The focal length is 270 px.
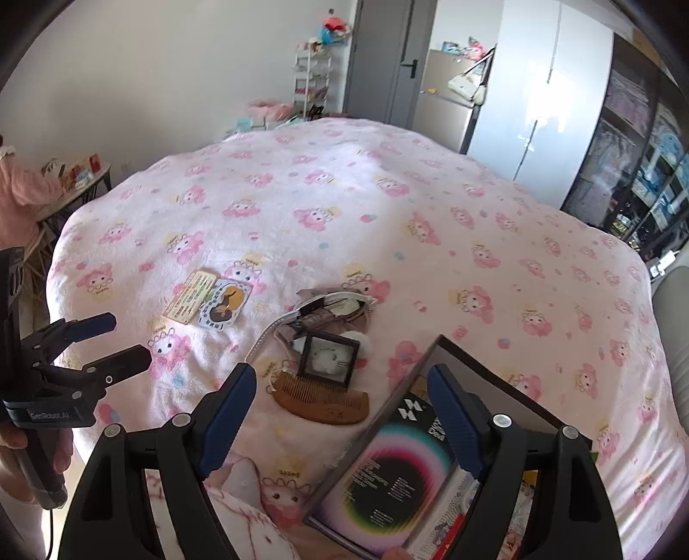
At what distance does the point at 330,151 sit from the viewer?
31.13 inches

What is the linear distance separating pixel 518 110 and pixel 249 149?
1630 millimetres

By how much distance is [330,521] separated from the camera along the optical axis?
0.188m

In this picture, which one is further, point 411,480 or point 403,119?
point 403,119

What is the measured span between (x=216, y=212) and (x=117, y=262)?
24.5 centimetres

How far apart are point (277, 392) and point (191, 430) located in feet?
0.850

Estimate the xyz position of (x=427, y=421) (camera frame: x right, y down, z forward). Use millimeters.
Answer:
(101, 148, 273)

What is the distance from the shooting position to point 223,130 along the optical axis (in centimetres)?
173.8

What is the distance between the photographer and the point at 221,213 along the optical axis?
52.0 centimetres

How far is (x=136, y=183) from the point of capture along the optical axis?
1.876 feet

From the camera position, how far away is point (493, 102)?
3.876ft

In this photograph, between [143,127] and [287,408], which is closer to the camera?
[287,408]

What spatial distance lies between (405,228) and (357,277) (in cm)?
16.1

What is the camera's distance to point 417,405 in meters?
0.286

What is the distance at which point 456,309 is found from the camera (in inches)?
17.11

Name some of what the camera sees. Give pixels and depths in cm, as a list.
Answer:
- brown wooden comb [323,399]: 31.6 cm

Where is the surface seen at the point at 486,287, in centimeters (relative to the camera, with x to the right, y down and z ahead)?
(29.5, -1.4, 48.1)

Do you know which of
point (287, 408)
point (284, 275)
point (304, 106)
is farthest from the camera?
point (304, 106)
